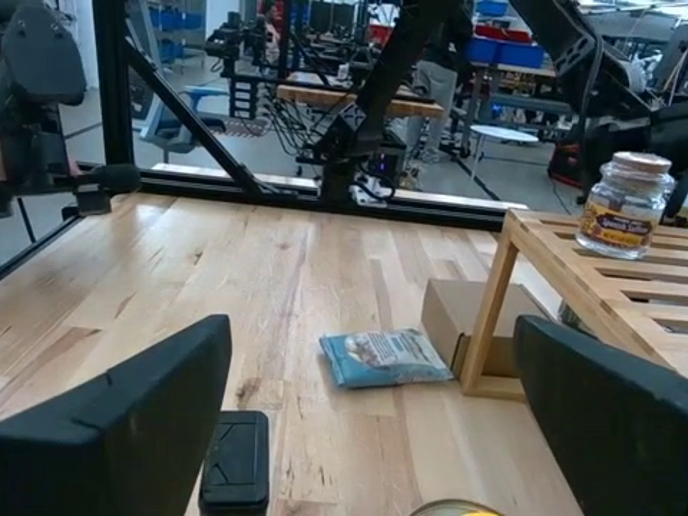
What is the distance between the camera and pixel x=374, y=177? 0.832 metres
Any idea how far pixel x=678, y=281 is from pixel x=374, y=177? 0.594 metres
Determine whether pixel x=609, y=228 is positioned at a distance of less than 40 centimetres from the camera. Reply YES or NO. YES
